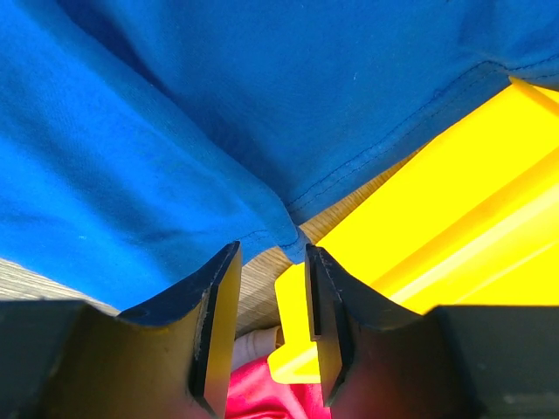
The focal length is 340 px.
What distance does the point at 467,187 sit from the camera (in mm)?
144

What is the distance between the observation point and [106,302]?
7.51 inches

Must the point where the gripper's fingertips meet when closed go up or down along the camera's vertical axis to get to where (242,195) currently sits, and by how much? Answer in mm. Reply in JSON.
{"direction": "up", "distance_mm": 24}

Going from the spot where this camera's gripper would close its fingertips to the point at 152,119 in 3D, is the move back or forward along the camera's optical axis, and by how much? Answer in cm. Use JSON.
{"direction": "back", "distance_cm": 2.8}

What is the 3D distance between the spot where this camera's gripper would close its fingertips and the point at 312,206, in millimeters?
43

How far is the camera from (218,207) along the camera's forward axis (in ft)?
0.535

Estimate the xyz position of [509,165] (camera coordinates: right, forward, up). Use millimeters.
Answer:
(90, 134, 17)

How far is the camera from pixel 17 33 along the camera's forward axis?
0.097m

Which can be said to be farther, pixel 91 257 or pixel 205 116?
pixel 91 257

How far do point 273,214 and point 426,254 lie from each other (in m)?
0.070

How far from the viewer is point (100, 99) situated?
11.6cm

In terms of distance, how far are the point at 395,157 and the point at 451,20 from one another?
0.063 meters

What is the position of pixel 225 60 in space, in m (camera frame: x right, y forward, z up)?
(-0.019, 0.119, 0.052)

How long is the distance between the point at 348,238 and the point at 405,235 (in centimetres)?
3.6

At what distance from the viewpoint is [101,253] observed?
0.167 m

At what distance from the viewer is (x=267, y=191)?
0.156 m

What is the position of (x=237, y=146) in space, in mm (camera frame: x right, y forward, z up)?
(-19, 146, 27)

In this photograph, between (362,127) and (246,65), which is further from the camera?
(362,127)

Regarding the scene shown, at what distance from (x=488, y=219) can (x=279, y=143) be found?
0.089 metres

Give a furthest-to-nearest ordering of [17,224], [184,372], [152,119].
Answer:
1. [17,224]
2. [152,119]
3. [184,372]

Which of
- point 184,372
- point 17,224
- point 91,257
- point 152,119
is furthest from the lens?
point 91,257

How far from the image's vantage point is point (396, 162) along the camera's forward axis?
6.83 inches

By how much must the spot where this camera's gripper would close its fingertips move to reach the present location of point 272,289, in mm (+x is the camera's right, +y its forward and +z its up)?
(-3, 93, -39)

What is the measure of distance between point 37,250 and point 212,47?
0.121m

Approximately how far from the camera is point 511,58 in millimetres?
131

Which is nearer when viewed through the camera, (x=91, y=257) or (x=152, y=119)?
(x=152, y=119)

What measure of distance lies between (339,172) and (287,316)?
9.3cm
